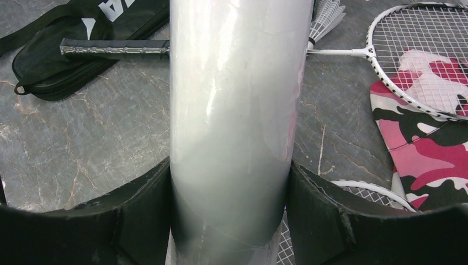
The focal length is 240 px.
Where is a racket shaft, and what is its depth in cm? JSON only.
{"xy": [114, 49], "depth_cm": 32.1}
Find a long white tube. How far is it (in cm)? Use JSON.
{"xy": [239, 38], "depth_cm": 8.5}
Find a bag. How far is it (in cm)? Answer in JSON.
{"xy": [52, 77], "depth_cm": 31.8}
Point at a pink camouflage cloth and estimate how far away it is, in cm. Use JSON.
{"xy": [424, 139], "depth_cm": 27.5}
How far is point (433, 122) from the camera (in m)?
0.279
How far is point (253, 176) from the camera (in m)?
0.100
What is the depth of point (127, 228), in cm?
7.3
